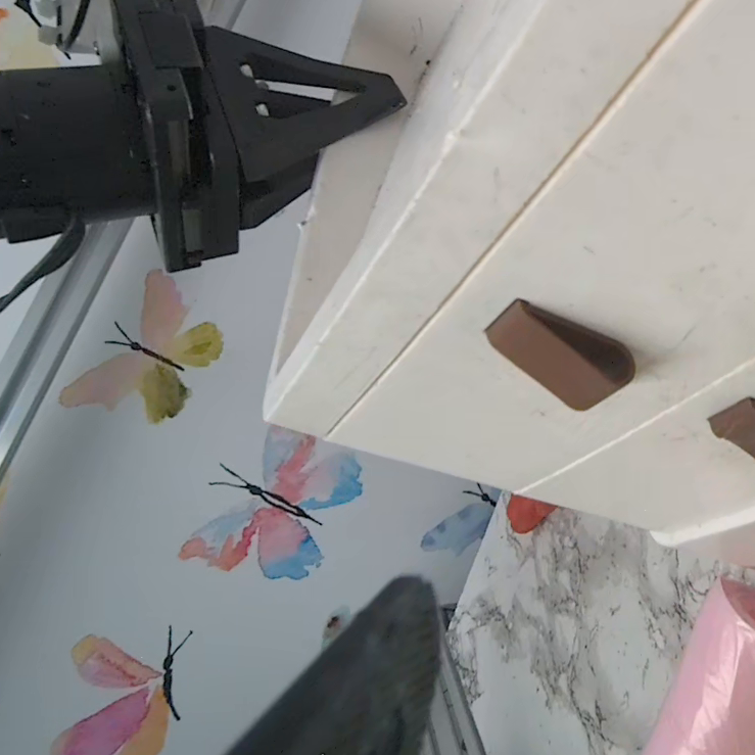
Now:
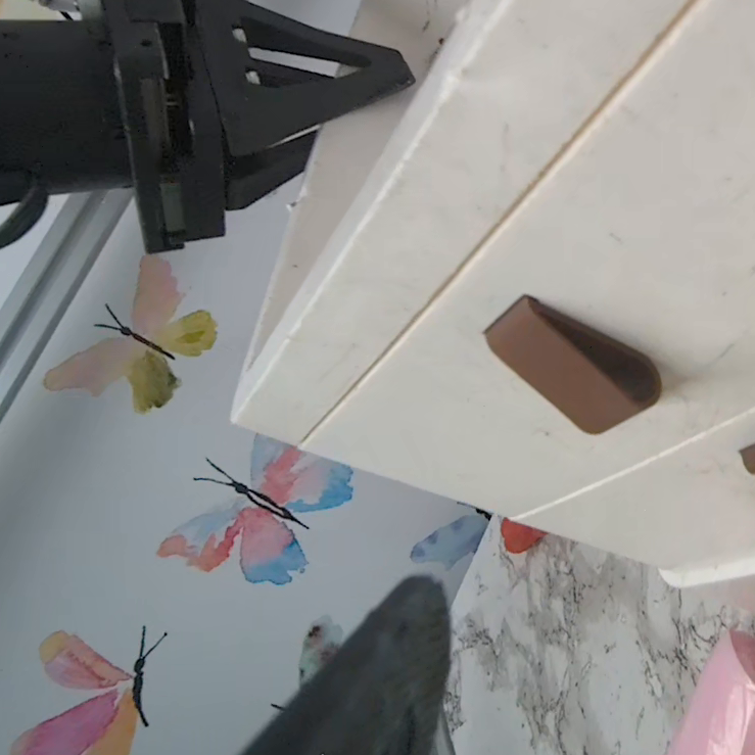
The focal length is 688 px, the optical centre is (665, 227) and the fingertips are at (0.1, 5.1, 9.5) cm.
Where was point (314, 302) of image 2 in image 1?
[340, 314]
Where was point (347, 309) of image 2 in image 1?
[369, 318]
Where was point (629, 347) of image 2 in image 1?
[607, 337]
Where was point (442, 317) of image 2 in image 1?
[449, 320]
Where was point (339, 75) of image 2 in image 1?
[338, 101]
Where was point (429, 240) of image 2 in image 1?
[436, 259]
